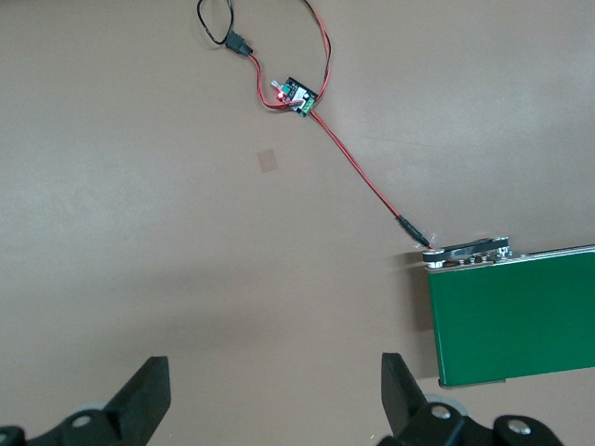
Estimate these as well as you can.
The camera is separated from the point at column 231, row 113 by 19.9 in.
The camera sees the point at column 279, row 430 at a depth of 21.2 in.
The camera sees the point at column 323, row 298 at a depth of 20.6 in.
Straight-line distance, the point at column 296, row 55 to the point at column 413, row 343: 17.5 in.
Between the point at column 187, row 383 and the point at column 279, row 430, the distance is 6.1 in.
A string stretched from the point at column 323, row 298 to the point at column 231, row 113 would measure 11.6 in.
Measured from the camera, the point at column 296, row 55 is 19.6 in away.
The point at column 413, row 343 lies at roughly 20.7 in from the camera.
